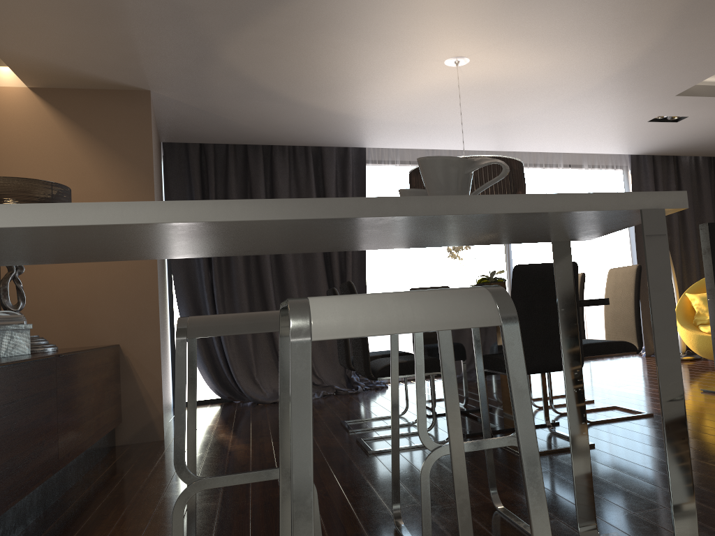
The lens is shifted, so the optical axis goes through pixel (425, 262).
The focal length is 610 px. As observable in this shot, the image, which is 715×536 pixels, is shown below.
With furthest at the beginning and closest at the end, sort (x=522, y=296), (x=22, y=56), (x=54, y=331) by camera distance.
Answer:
(x=54, y=331) > (x=22, y=56) > (x=522, y=296)

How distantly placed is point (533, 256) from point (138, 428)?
479 centimetres

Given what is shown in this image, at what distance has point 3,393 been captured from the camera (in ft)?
7.39

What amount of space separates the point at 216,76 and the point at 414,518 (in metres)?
3.34

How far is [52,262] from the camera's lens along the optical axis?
157 cm

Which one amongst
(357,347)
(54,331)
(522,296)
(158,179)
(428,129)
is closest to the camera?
(522,296)

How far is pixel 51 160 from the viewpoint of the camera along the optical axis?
4244 millimetres

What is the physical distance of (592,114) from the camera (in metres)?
5.84

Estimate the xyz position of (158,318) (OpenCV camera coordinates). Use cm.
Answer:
(-188, 40, 434)

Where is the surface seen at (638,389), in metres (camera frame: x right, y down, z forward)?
(1.73, 1.04, 4.97)

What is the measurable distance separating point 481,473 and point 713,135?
5.64 m

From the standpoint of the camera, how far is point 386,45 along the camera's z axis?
3993 mm

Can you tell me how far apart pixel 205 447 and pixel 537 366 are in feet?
7.27

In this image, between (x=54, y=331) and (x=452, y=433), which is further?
(x=54, y=331)

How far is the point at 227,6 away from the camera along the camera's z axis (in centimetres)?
337

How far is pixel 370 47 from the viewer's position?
4.02 meters

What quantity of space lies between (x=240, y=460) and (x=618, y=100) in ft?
14.0

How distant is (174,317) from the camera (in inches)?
240

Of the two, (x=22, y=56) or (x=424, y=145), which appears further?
(x=424, y=145)

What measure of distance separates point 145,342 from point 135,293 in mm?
350

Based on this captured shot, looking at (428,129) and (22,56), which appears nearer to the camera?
(22,56)

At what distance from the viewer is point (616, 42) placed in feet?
13.9

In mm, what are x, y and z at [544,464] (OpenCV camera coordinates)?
(566, 958, 2905)
